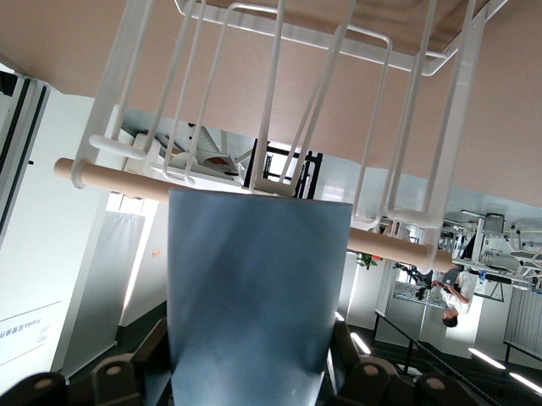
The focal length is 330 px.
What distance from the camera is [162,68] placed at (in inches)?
16.64

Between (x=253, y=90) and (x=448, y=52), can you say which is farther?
(x=253, y=90)

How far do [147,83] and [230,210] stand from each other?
0.461 m

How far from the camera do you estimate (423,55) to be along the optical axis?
7.06 inches

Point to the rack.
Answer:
(273, 92)

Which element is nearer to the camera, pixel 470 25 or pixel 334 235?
pixel 334 235

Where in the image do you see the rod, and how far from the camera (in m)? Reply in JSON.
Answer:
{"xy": [110, 178], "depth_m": 0.197}

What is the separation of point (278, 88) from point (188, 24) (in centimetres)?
16.4

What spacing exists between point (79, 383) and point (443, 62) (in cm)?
30.1

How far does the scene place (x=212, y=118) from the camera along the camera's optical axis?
1.930ft

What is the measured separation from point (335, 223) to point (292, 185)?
63 millimetres

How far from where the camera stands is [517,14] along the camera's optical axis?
0.691ft

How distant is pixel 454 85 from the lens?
6.98 inches

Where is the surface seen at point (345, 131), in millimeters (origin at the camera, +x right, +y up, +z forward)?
(109, 114, 495)

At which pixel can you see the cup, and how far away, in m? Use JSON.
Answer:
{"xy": [255, 288], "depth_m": 0.106}

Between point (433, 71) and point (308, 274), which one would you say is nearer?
point (308, 274)

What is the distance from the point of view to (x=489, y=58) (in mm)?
257

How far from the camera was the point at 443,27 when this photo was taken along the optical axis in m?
0.235

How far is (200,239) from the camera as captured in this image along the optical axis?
0.348ft

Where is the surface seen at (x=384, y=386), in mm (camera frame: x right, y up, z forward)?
(35, -56, 102)
